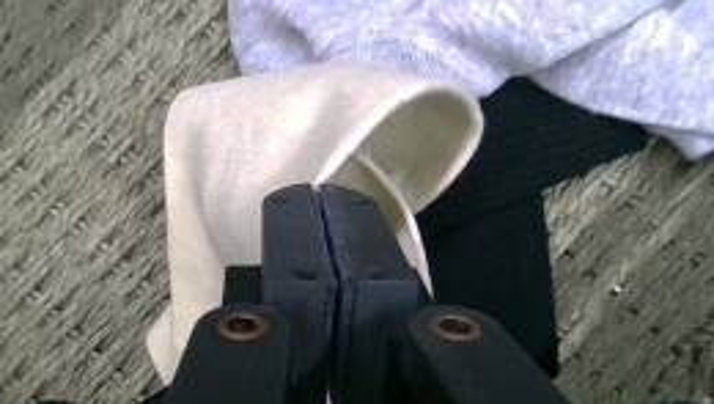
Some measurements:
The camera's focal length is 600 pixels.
closer one (pixel (468, 342), pixel (520, 72)) ... Pixel (468, 342).
closer one (pixel (410, 397), pixel (602, 130)) ... Pixel (410, 397).
closer one (pixel (56, 298), pixel (427, 399)) ... Pixel (427, 399).
measured depth of pixel (152, 267) ... 19.0 cm.
distance between pixel (602, 130) and pixel (427, 399) ... 14.9 cm.
point-to-point distance pixel (410, 397)–pixel (56, 298) ... 14.9 cm.
direct distance pixel (468, 342)–pixel (152, 267) ... 14.0 cm.
